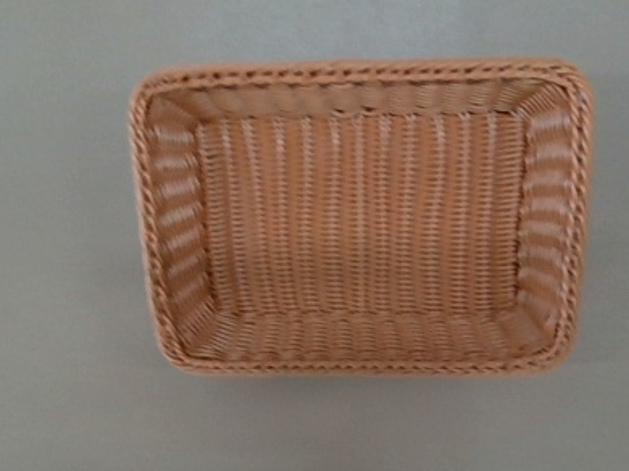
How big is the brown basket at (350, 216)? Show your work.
True size ≈ 34.1 cm
Opposite edges: (141, 216), (584, 216)
Size in pixels = 584 - 141 = 443 px
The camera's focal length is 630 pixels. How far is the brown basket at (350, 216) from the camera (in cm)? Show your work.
Depth = focal length * true size / size in pixels = 630 * 34.1 / 443 = 48.5 cm
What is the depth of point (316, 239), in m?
0.545
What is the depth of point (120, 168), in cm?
54.0
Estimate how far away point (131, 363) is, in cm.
59.4
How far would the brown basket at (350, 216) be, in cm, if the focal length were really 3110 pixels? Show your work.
Depth = focal length * true size / size in pixels = 3110 * 34.1 / 443 = 239.4 cm
